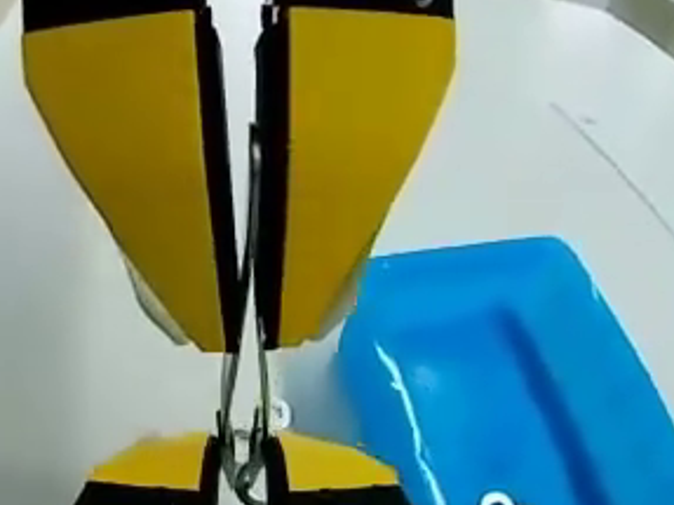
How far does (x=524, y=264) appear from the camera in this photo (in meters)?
0.235

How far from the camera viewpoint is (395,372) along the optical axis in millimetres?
226

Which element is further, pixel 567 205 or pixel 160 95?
pixel 567 205

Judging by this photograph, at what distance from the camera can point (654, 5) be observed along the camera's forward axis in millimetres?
2313

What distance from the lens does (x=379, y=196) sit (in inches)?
2.44

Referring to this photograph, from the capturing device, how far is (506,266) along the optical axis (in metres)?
0.232

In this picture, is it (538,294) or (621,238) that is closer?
(538,294)

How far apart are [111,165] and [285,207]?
0.022 metres

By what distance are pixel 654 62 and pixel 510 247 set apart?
0.809m

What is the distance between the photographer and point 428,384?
0.225 meters

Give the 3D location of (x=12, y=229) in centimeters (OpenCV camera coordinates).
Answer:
(-18.3, -1.1, 24.0)

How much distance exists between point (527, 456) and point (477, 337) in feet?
0.226

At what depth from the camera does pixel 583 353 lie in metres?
0.215

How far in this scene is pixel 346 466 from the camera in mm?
92

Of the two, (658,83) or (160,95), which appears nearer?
(160,95)

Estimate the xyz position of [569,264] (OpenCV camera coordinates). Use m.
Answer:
(0.115, 0.007, 0.226)

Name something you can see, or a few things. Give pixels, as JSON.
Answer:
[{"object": "tweezers", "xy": [245, 400]}]
